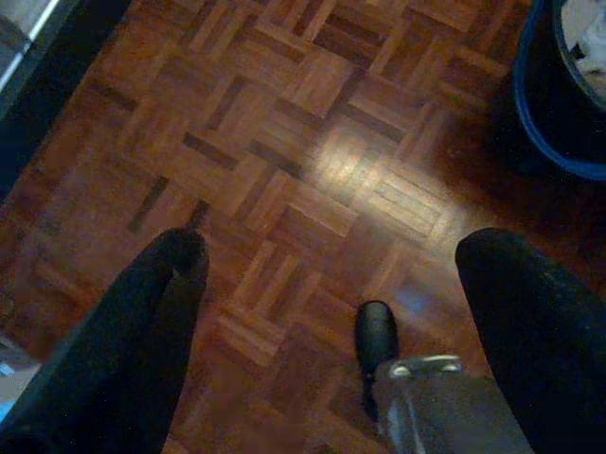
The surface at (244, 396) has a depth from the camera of 0.665m.
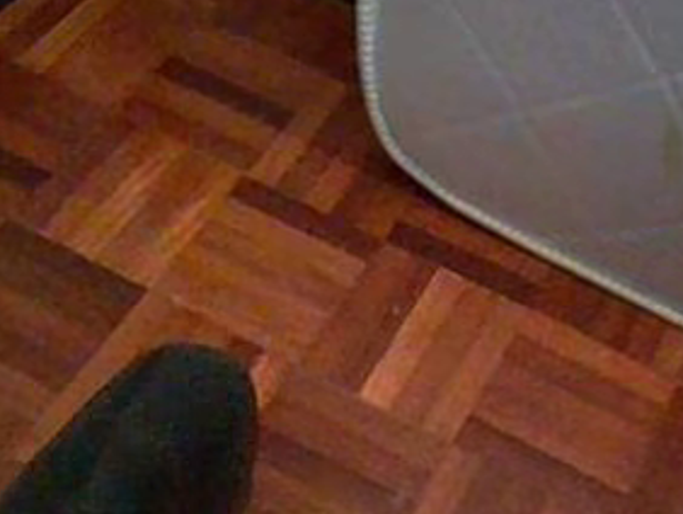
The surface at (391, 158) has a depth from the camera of 0.793m.
